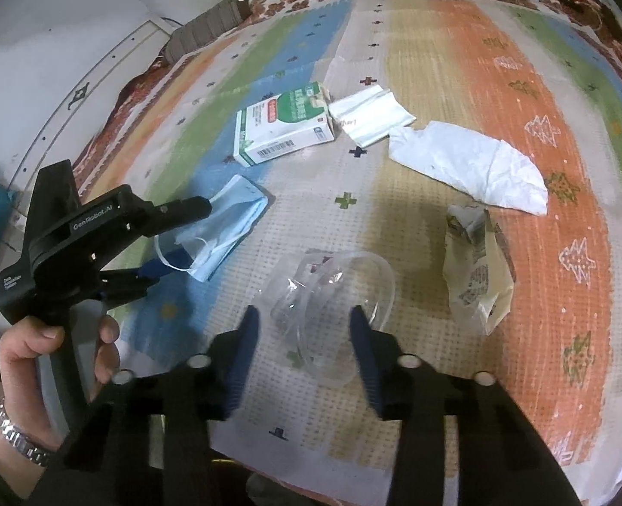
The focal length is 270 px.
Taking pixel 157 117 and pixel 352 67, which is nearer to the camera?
pixel 352 67

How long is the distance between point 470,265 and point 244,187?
191 millimetres

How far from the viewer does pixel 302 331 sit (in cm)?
16.2

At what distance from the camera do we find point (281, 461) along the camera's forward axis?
0.434 ft

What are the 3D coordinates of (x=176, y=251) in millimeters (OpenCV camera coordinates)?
(-128, -1, 228)

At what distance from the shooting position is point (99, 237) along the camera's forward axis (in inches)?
4.54

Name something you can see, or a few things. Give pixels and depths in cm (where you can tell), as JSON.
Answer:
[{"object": "clear plastic container", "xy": [332, 294]}, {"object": "white crumpled paper", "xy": [470, 165], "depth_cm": 16.1}, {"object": "green-and-white box", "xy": [285, 122], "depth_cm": 22.7}, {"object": "yellow-rimmed bin", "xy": [281, 492]}, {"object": "crumpled printed wrapper", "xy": [479, 277], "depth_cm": 12.5}, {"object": "striped mat", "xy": [457, 62], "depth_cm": 22.3}]

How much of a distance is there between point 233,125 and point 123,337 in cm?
29.4

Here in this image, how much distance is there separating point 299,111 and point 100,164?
2.111ft

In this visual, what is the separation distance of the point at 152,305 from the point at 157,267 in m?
0.046

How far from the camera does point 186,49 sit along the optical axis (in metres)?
0.691

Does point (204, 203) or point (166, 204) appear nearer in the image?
point (166, 204)

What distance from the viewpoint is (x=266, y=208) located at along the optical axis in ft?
0.722

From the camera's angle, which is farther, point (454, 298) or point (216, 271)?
point (216, 271)

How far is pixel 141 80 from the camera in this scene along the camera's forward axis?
0.732m

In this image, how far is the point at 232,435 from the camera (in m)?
0.150

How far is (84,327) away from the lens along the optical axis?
0.383 feet

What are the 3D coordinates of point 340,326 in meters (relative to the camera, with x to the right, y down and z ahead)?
(0.018, 0.045, 0.156)
